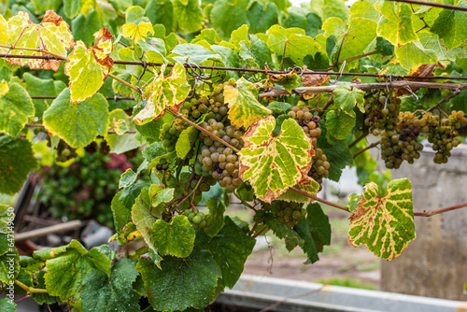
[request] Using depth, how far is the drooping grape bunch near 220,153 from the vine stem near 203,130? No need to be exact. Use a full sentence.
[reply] The estimated distance from the vine stem near 203,130 to the drooping grape bunch near 220,153 is 0.05 meters.
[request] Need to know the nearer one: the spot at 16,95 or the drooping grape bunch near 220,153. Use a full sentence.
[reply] Between the spot at 16,95 and the drooping grape bunch near 220,153, the one that comes first in depth is the drooping grape bunch near 220,153.
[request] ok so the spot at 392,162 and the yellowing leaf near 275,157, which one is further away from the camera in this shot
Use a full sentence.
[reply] Between the yellowing leaf near 275,157 and the spot at 392,162, the one that lies farther from the camera is the spot at 392,162.
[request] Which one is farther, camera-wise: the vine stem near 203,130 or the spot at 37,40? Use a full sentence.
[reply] Of the vine stem near 203,130 and the spot at 37,40, the one sitting further away is the spot at 37,40.
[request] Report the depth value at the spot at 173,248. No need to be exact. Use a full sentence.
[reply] From the viewpoint of this photo, the spot at 173,248 is 0.96 meters away.
